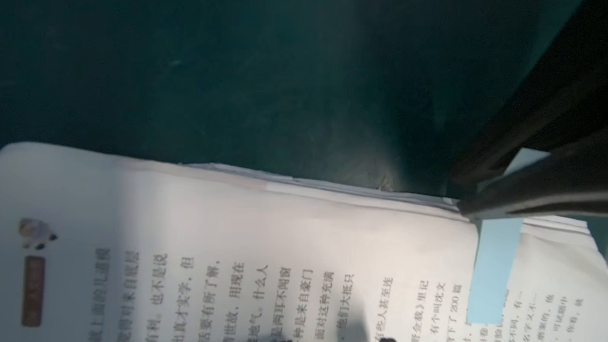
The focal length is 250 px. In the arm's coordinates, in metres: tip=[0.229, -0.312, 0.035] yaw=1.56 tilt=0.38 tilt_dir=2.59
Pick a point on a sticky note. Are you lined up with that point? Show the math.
Sticky note: at (493, 267)
Spot straight below the gripper: (333, 314)
Offset right in the image ≈ 0.075 m
Offset up in the image ≈ 0.013 m
Image right, in the arm's axes = (cos(yaw), sin(yaw)) = (cos(1.56), sin(1.56)) = (0.011, 1.000)
Image up, in the arm's axes = (-sin(yaw), cos(yaw)) = (-1.000, 0.011)
Move = offset right · image right + offset up · image up = 0.075 · (0.011, 1.000) + 0.013 · (-1.000, 0.011) = (-0.012, 0.075) m
Goal = tip + move = (0.229, -0.312) + (-0.012, 0.075) = (0.217, -0.237) m
Length of the move = √((-0.012)² + 0.075²) = 0.076 m
Lined up (within 0.02 m)? 0.076 ≥ 0.02, so no
